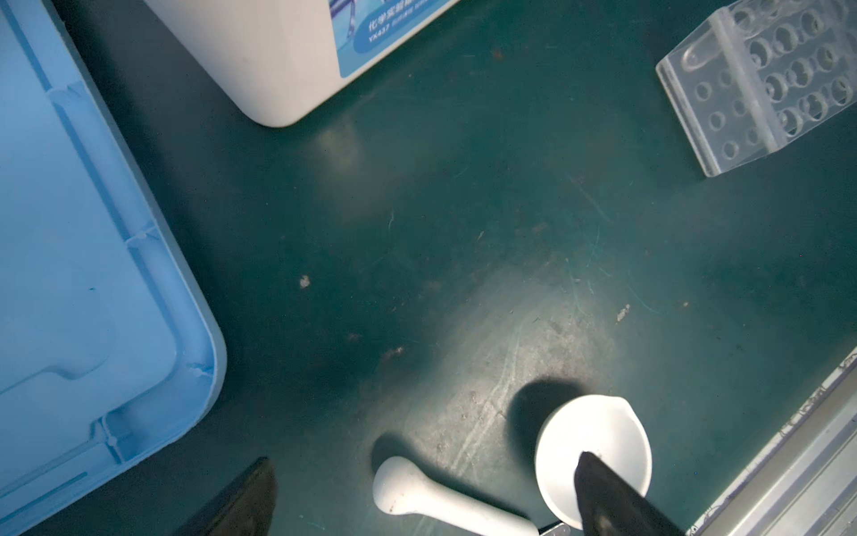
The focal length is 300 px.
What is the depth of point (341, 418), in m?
0.162
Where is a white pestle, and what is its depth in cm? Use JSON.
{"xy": [406, 492], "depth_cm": 15.0}
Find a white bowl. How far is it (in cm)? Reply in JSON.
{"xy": [593, 423], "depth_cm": 16.2}
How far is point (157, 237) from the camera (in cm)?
15.0
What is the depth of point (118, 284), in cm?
14.8
